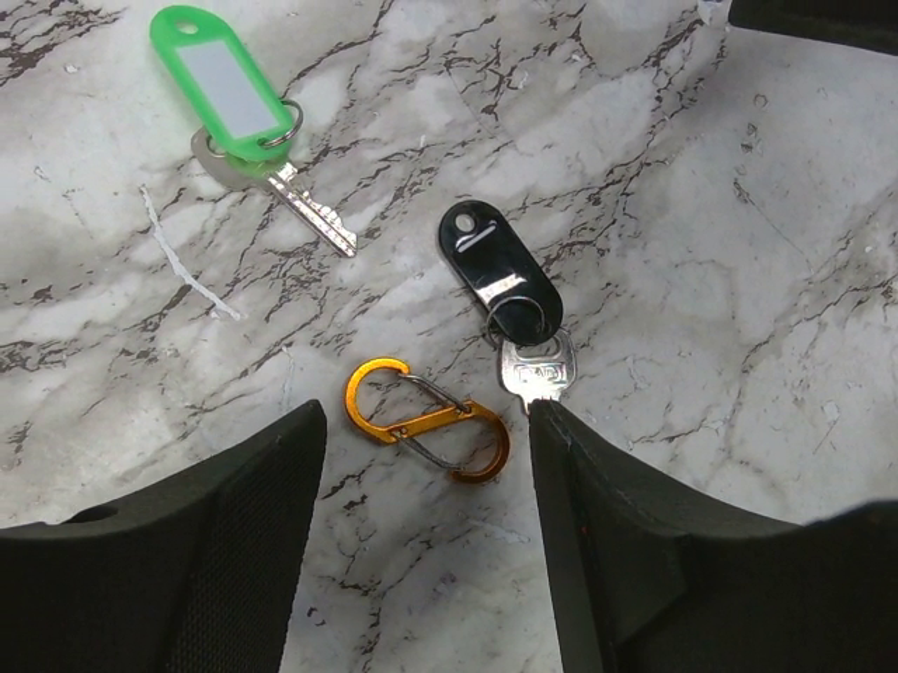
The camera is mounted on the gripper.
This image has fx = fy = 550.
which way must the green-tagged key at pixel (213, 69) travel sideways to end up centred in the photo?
right
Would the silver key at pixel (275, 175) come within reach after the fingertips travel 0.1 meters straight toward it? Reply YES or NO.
YES
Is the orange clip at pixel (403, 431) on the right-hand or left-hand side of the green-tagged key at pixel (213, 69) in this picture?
right
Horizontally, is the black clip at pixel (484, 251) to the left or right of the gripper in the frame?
right
